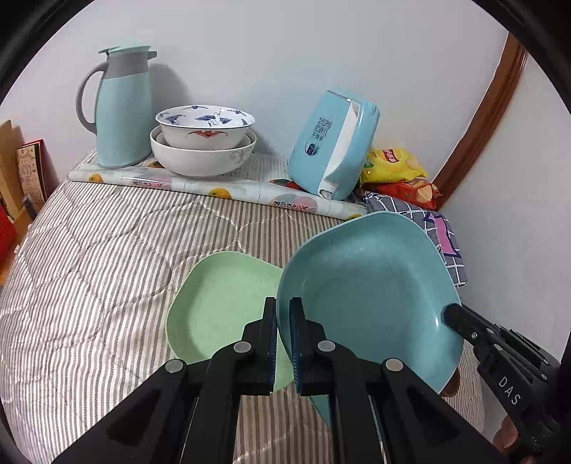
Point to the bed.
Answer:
(89, 257)

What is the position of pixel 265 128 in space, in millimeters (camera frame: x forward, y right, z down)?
(443, -37, -269)

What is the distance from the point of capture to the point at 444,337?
0.132 meters

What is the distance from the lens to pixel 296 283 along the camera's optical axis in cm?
13.4

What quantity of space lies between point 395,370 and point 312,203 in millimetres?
327

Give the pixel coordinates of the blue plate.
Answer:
(368, 286)

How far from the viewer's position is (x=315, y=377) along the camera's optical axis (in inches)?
2.65

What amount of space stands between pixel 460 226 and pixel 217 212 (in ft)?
2.191

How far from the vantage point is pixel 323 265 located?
0.474 feet

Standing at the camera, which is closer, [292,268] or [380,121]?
[292,268]

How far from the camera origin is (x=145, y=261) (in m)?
0.242

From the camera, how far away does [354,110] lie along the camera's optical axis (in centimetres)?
27.9

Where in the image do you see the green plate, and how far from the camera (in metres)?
(228, 303), 0.237 metres

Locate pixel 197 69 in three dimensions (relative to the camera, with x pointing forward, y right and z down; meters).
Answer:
(0.311, -0.174, -0.366)

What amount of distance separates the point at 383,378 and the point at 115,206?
0.388m

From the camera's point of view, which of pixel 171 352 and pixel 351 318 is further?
pixel 171 352

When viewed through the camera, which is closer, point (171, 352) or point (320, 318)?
point (320, 318)

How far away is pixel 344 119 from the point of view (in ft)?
0.994

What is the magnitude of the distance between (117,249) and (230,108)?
34.4 centimetres

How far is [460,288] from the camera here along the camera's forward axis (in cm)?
48.1
